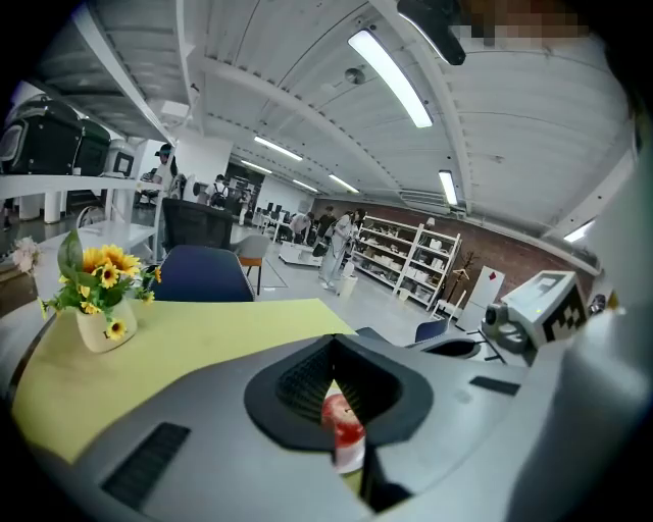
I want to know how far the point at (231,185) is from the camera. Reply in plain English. The camera is separated from the point at (231,185) by 454.9cm.
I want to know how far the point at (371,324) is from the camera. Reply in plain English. The camera is separated from the point at (371,324) by 205.4cm.
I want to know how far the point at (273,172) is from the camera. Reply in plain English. The camera is separated from the point at (273,172) by 465.3cm.
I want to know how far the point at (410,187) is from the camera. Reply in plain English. The camera is separated from the point at (410,187) by 356.1cm.
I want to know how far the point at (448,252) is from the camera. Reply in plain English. The camera is separated from the point at (448,252) by 316.0cm.
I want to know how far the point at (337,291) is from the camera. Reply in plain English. The camera is separated from the point at (337,291) by 265.2cm.
